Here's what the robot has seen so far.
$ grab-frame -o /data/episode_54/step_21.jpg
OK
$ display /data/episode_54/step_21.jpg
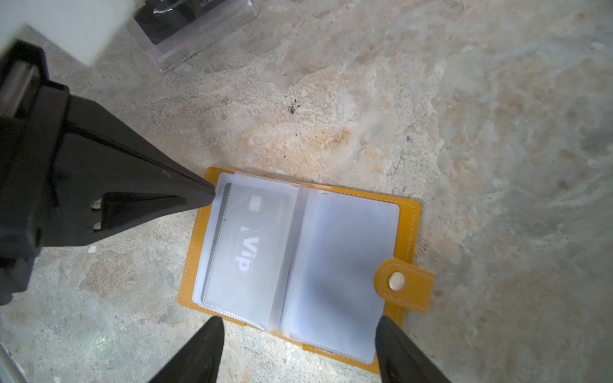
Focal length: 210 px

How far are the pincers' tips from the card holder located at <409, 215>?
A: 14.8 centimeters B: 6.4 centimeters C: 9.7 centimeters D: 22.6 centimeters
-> C
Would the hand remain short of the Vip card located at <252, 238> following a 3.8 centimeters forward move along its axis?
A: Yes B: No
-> A
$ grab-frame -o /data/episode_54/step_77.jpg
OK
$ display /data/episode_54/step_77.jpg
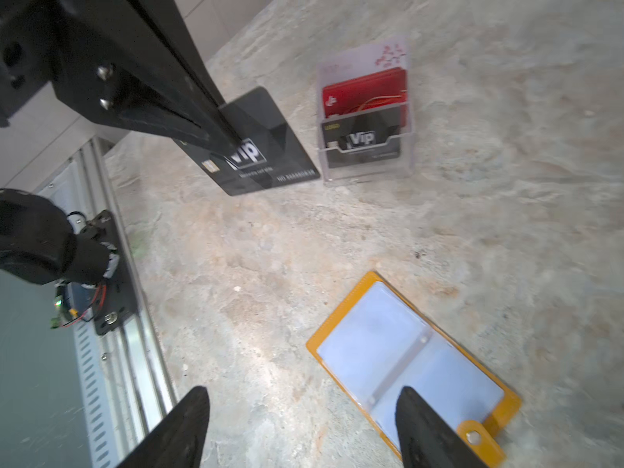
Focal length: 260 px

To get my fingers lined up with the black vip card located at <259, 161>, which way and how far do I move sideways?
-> Left 2.0 centimeters
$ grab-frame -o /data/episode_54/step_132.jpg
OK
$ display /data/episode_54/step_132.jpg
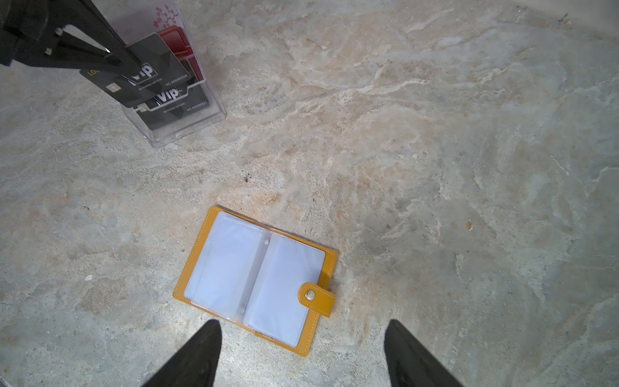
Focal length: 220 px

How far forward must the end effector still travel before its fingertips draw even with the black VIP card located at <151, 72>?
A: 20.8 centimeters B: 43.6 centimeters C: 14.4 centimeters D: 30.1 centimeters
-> A
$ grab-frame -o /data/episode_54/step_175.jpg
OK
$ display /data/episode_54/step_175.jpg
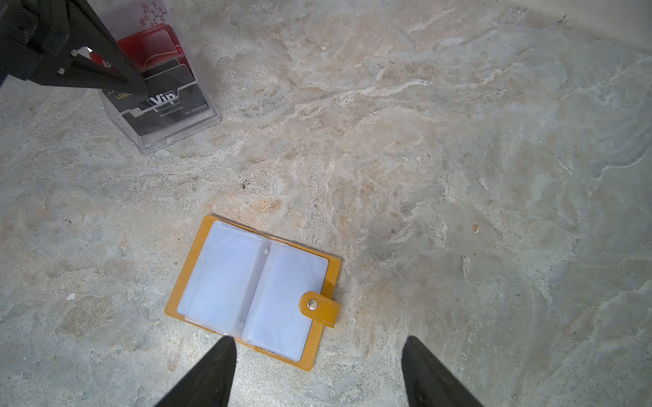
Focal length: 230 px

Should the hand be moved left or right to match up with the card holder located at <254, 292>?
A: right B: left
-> B
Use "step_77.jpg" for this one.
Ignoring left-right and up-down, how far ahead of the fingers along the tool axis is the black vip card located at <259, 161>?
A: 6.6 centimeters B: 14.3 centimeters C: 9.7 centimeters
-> C
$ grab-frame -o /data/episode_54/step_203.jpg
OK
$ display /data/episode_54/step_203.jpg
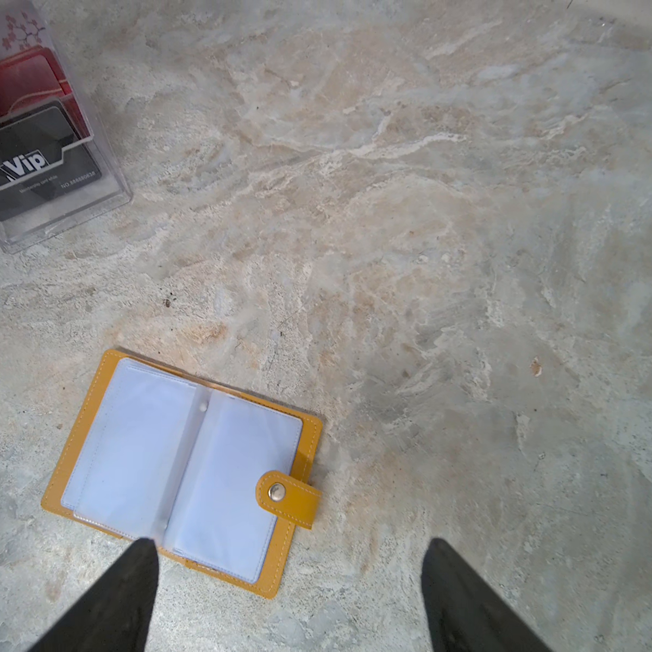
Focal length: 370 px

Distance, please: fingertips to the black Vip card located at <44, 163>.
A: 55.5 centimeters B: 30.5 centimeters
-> B
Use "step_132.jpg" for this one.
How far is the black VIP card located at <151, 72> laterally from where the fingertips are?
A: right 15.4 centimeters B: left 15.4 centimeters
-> B
